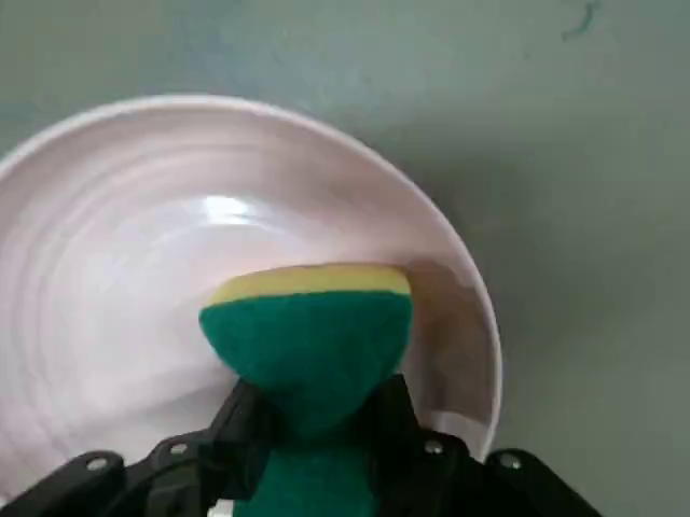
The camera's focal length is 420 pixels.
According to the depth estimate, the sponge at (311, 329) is 12.7 centimeters from the camera.
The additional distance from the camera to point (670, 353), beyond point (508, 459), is 6.8 centimeters.
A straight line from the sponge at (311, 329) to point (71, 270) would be 9.9 centimeters long.
